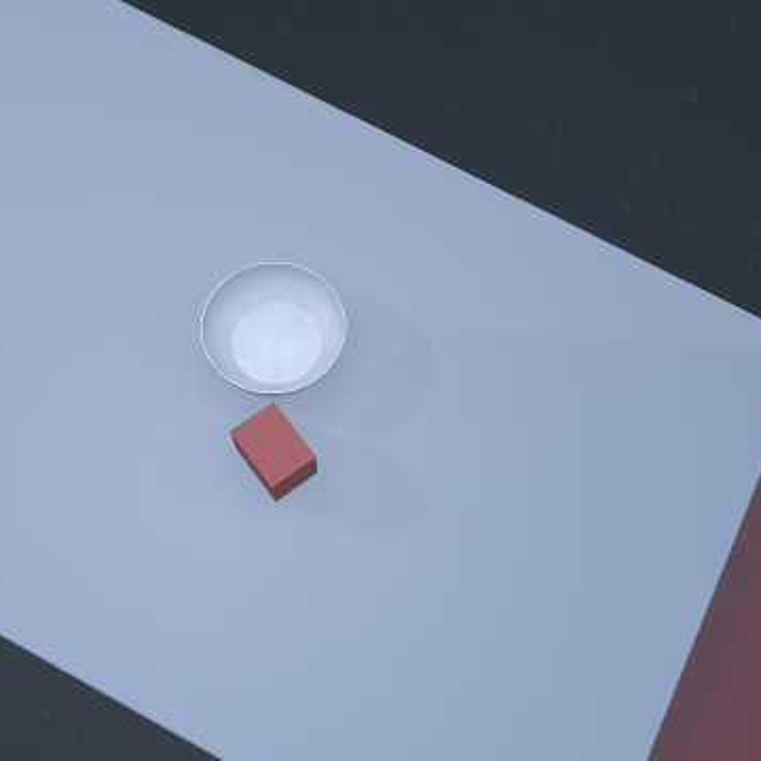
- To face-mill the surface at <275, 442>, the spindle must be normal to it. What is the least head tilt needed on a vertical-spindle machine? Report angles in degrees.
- 0 degrees.
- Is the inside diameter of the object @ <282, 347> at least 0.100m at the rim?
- Yes.
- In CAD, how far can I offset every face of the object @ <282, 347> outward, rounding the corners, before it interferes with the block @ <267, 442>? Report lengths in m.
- 0.013m.
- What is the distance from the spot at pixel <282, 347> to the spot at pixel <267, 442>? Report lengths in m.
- 0.139m.
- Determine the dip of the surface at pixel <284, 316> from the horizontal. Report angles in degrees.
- 0 degrees.
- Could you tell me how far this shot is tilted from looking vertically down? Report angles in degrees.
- 20 degrees.
